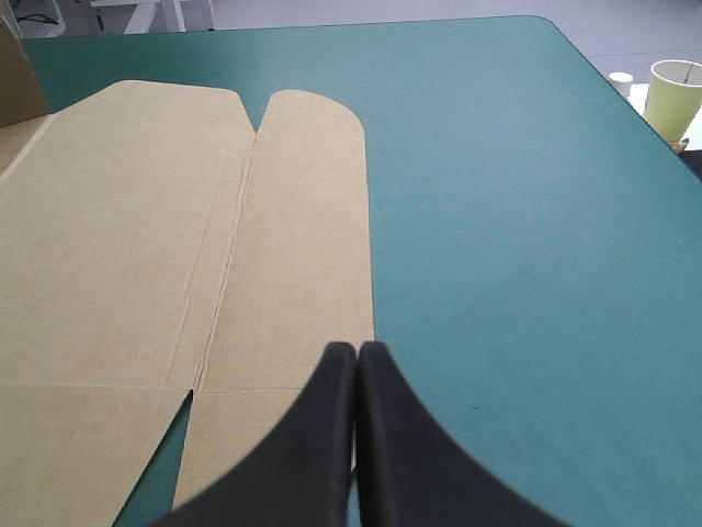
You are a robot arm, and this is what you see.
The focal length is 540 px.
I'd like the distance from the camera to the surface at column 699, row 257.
14.9 inches.
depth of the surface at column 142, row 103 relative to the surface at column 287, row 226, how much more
5.0 inches.
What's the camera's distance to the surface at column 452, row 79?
23.2 inches.
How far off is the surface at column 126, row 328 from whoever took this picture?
12.6 inches.
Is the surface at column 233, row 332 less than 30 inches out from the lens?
Yep.
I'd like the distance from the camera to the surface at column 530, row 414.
11.4 inches.
